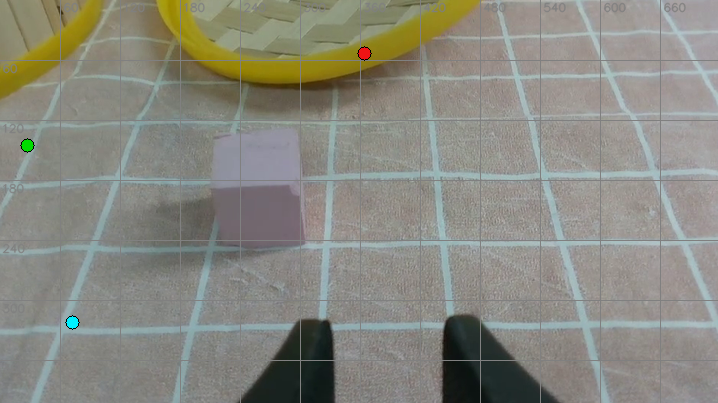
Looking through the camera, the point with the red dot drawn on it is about 33 centimeters away.
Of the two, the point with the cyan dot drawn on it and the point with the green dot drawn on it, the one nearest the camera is the point with the cyan dot drawn on it.
